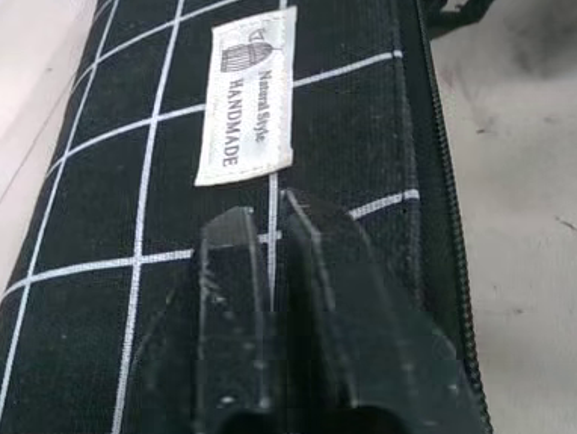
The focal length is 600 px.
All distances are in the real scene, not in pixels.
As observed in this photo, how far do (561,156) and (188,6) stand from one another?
12.0 cm

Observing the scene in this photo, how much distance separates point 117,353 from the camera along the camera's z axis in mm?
134

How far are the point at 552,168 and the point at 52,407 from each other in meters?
0.12

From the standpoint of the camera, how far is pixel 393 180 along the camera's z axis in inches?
4.88

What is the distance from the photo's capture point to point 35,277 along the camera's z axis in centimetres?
15.7

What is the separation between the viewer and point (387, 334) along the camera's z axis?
0.213ft

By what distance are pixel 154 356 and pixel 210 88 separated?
111mm

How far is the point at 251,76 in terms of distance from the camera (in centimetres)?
15.9

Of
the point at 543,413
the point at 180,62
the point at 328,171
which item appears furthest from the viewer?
the point at 180,62

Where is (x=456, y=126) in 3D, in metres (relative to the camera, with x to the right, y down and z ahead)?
(0.041, -0.023, 0.153)

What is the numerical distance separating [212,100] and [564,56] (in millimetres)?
88

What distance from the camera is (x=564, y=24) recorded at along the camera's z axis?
15.7 cm

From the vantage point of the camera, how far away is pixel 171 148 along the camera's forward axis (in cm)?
15.9

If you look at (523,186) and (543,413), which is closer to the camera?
(543,413)

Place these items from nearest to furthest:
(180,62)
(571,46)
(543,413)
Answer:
(543,413) → (571,46) → (180,62)

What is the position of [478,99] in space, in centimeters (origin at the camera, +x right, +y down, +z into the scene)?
(4.7, -3.0, 15.5)

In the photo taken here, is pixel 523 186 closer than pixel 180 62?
Yes

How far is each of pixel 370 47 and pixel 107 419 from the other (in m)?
0.10

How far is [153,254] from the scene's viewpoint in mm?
144

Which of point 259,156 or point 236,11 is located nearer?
point 259,156

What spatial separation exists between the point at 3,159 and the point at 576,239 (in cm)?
19.6

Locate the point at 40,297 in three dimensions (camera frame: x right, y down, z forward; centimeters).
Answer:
(-6.6, 2.1, 15.3)

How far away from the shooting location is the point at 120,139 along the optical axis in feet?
0.56
